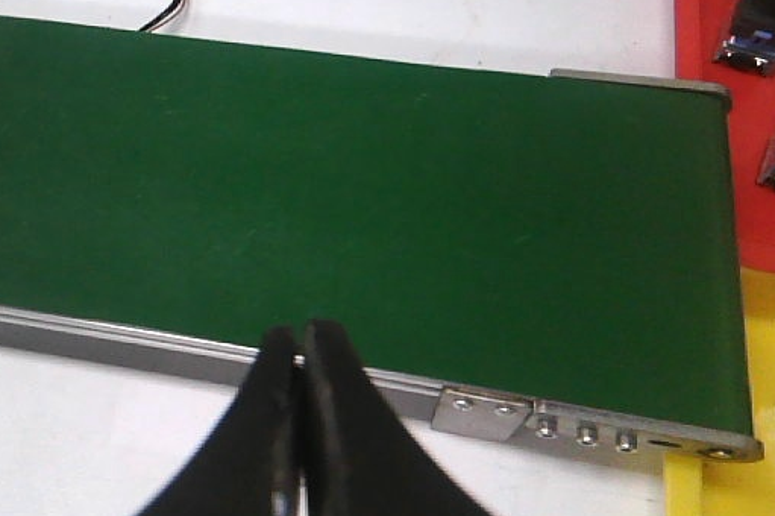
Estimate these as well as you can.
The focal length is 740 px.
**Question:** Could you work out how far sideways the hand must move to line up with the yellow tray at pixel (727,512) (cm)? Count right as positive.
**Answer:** 17.5

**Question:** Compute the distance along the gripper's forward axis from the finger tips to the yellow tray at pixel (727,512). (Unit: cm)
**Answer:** 15.0

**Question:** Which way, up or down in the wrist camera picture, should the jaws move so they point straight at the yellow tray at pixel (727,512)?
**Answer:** down

